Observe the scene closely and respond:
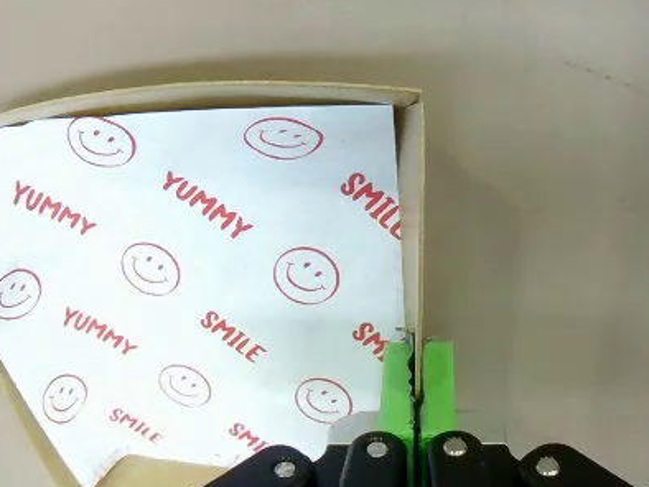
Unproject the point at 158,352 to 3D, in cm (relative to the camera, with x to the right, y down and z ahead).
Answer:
(-5.2, 3.4, 18.1)

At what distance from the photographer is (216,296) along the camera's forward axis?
16.9 centimetres

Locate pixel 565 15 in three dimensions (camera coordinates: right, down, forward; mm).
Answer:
(53, -52, 120)

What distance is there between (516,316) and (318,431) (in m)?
0.07

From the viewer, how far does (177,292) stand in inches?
6.66

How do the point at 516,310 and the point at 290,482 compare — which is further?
the point at 516,310

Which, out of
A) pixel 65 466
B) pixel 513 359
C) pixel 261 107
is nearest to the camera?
pixel 261 107

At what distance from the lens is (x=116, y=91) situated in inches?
5.66

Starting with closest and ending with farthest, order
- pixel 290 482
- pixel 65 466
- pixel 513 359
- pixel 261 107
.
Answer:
pixel 290 482 < pixel 261 107 < pixel 513 359 < pixel 65 466

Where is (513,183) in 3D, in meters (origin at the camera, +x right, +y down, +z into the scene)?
(0.046, -0.015, 0.140)

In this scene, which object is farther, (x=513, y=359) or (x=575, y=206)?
(x=513, y=359)

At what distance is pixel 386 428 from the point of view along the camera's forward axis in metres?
0.12

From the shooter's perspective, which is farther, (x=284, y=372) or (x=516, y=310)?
(x=284, y=372)

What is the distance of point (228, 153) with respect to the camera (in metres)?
0.14

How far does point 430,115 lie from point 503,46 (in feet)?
0.08

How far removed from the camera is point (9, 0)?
14.4 centimetres

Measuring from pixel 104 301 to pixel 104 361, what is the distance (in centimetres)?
2.4

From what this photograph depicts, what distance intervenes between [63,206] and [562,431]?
0.527 ft

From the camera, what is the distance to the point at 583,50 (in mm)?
123

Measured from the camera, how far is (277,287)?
0.538 ft

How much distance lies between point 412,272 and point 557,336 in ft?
0.15

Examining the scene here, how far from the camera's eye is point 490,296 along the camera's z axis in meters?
0.15
